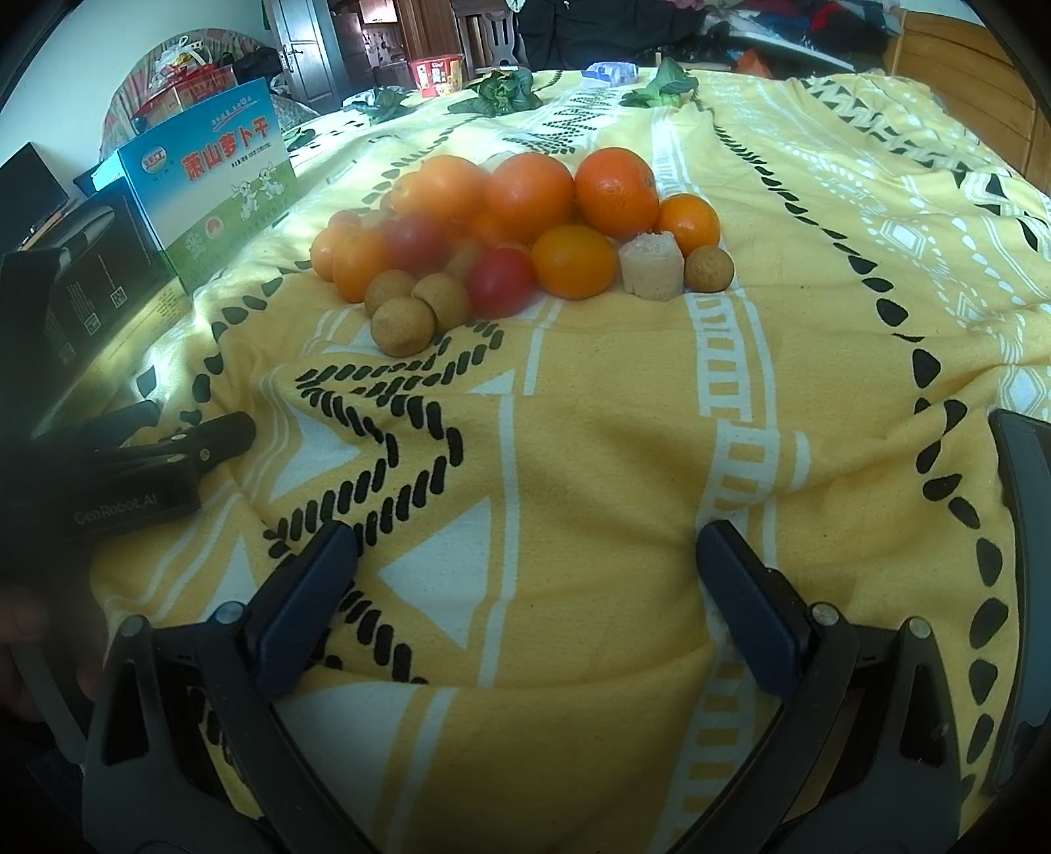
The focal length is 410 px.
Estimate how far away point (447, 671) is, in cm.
7.7
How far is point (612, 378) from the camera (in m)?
0.13
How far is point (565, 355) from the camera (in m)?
0.14
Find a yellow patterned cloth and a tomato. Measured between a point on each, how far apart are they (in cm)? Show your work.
Yellow patterned cloth: at (527, 677), depth ≈ 7.6 cm
Tomato: at (501, 283), depth ≈ 15.7 cm
Gap in the image plane ≈ 11.2 cm
Depth gap = 15.7 - 7.6 = 8.1 cm
Distance = √(gap in the image plane² + depth gap²) = √(11.2² + 8.1²) = 13.8 cm
